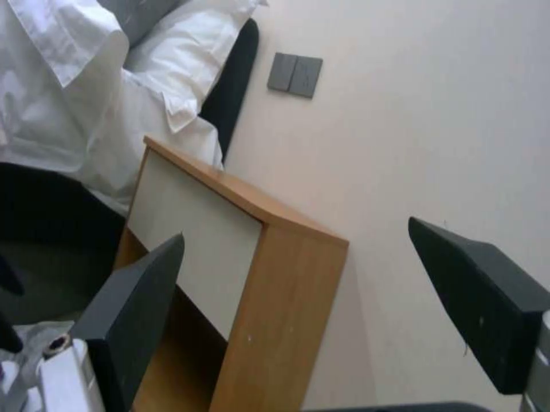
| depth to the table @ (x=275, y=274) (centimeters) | 45.6 |
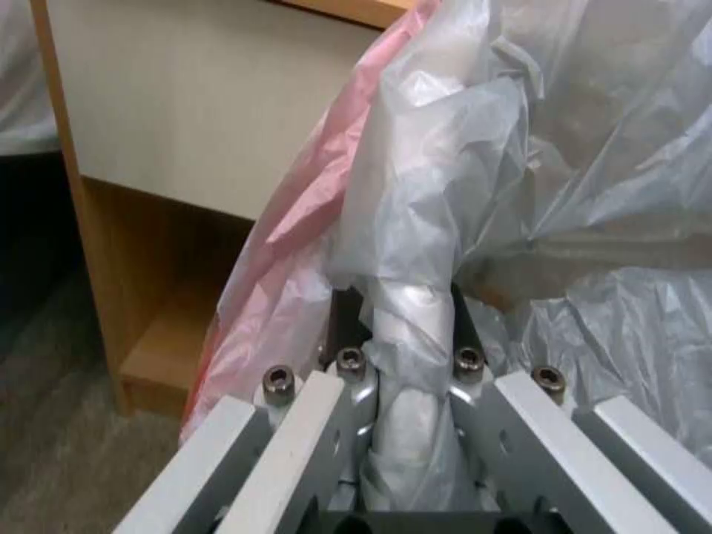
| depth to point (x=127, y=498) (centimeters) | 43.3 |
